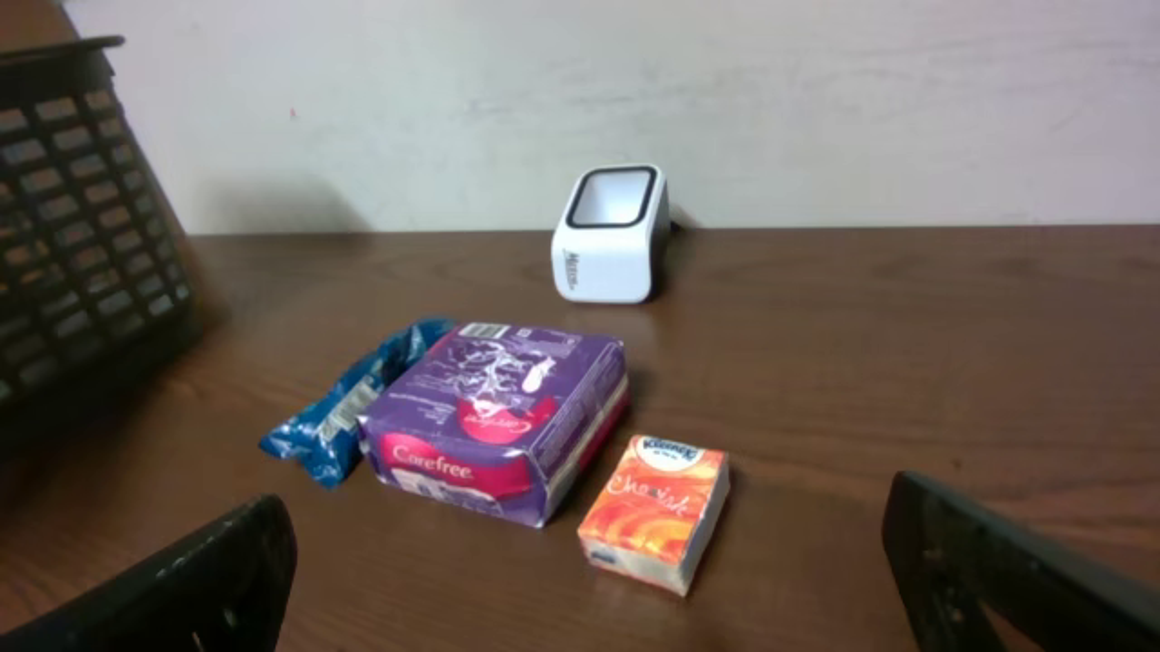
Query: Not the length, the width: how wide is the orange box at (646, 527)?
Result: About 5.4 centimeters.
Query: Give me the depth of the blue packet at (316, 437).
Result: About 36.7 centimeters.
